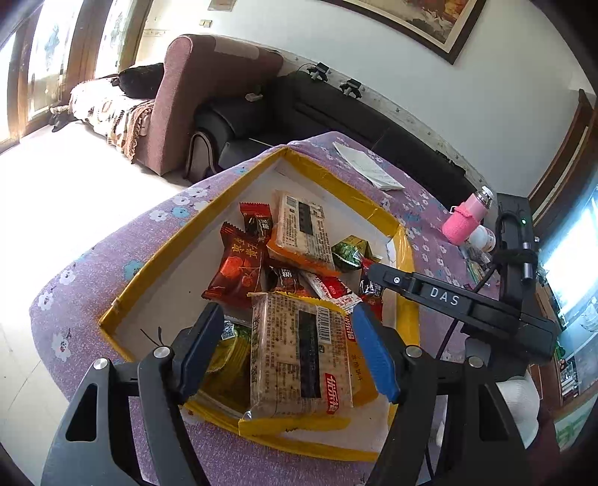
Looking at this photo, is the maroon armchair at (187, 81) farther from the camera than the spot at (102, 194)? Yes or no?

No

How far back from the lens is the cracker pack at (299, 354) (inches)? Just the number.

5.0

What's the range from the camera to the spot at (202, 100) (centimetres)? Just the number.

106.5

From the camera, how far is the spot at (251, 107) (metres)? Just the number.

1.235

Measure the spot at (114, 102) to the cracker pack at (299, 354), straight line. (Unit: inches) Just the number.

74.2

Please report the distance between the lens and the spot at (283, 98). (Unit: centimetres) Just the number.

135.8

